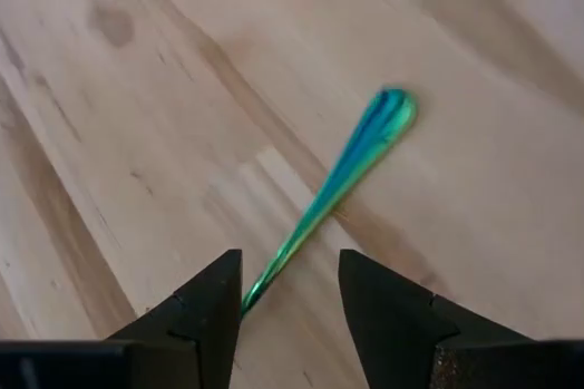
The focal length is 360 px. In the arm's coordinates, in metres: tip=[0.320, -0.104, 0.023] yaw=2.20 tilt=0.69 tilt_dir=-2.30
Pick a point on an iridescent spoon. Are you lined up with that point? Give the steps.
Iridescent spoon: at (387, 118)
Going straight down, the gripper lands at: (303, 279)
Error right in the picture ≈ 0.038 m
Error up in the picture ≈ 0.064 m
Picture right, in the arm's axes = (cos(yaw), sin(yaw)) = (cos(2.20), sin(2.20)) = (-0.589, 0.808)
Picture up, in the arm's axes = (-sin(yaw), cos(yaw)) = (-0.808, -0.589)
Move = error right × picture right + error up × picture up = 0.038 × (-0.589, 0.808) + 0.064 × (-0.808, -0.589) = (-0.074, -0.007) m
New position = tip + move = (0.320, -0.104) + (-0.074, -0.007) = (0.246, -0.111) m
Distance to move = √((-0.074)² + (-0.007)²) = 0.074 m
Lined up (within 0.02 m)? 0.074 ≥ 0.02, so no
